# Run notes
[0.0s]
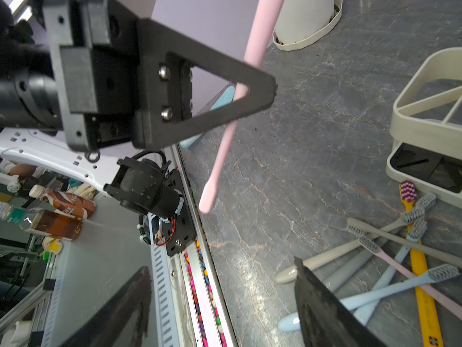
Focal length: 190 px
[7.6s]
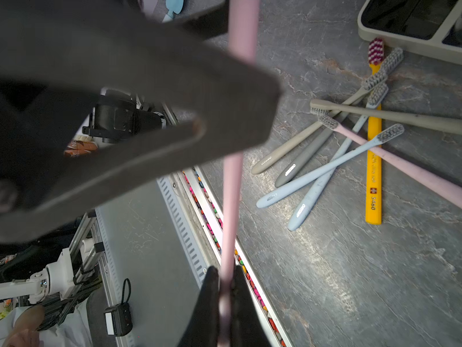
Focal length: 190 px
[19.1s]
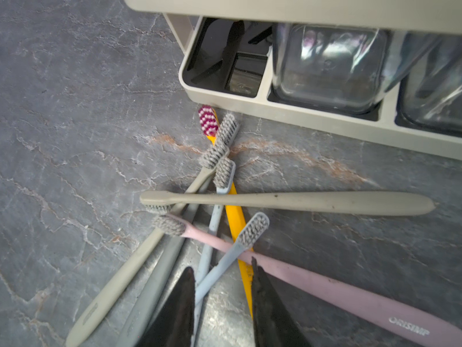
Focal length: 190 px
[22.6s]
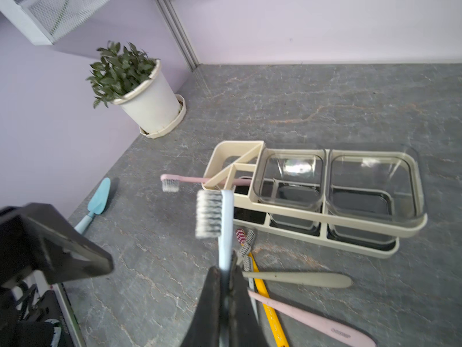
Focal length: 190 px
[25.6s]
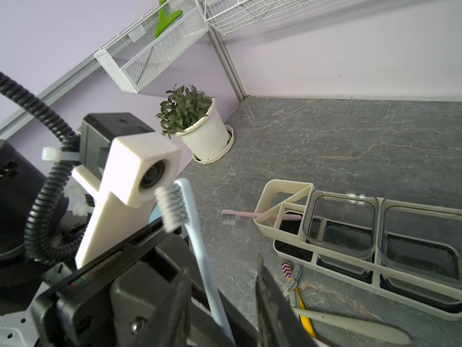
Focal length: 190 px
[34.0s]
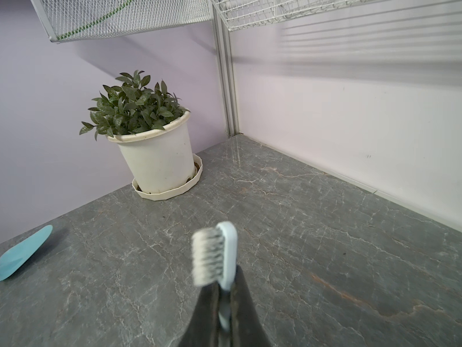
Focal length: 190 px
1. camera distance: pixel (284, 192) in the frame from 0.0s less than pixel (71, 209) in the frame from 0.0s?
Yep.
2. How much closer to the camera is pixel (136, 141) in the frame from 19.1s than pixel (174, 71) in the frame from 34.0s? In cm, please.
32.2 cm.
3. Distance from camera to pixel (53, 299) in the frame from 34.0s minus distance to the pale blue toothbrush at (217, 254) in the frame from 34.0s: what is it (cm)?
18.2 cm.
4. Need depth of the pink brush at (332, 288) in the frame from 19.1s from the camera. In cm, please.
11.8 cm.
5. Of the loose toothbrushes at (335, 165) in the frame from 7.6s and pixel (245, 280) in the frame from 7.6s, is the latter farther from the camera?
Nope.
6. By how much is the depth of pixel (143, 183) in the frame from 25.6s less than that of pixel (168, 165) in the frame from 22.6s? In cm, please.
39.2 cm.
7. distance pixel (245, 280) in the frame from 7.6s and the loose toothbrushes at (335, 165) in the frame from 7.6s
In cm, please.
19.6 cm.
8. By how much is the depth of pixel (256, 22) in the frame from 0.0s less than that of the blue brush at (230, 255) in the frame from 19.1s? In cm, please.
2.2 cm.
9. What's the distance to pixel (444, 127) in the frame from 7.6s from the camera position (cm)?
18.4 cm.
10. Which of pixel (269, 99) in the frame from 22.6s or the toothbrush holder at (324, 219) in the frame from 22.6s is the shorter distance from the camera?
The toothbrush holder at (324, 219) in the frame from 22.6s.
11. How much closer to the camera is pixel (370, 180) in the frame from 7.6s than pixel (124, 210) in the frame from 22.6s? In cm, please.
24.2 cm.
